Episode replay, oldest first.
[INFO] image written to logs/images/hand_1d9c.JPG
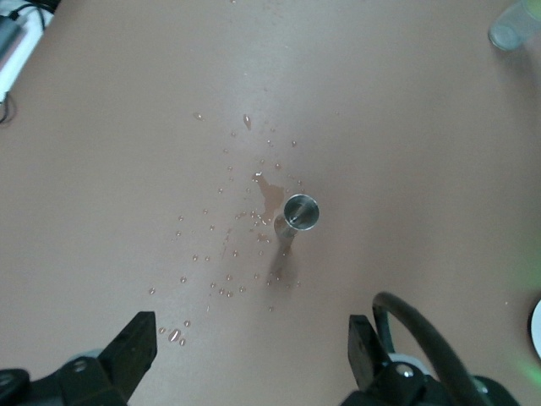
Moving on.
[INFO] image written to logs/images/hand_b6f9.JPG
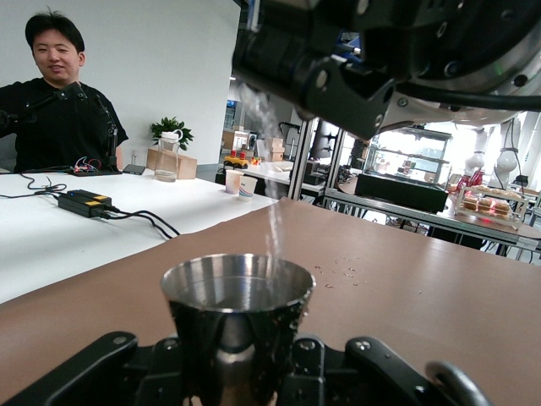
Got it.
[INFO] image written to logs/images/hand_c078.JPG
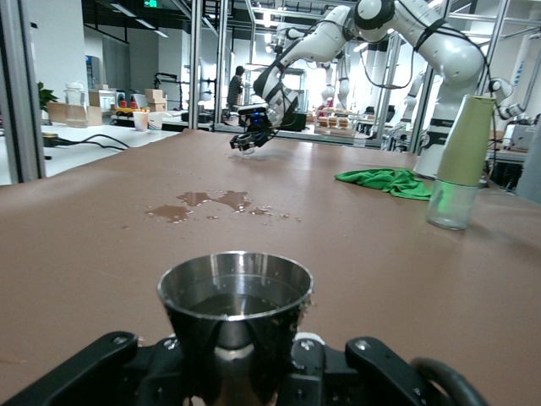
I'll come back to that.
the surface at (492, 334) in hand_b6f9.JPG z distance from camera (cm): 56
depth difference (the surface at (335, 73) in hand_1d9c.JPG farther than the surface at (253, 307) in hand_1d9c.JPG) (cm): 10
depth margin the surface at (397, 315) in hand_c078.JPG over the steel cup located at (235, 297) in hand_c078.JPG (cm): 19
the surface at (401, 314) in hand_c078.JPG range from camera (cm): 33
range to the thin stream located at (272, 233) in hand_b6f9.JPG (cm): 89
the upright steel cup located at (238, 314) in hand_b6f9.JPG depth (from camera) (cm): 10
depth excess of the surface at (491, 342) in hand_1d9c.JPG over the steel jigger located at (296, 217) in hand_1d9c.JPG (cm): 10
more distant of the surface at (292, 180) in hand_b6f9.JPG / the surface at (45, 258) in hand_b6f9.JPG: surface at (292, 180) in hand_b6f9.JPG
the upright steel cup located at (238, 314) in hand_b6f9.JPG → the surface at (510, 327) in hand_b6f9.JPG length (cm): 70
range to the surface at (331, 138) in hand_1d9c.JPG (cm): 58
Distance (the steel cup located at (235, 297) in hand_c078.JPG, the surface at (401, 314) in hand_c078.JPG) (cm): 25
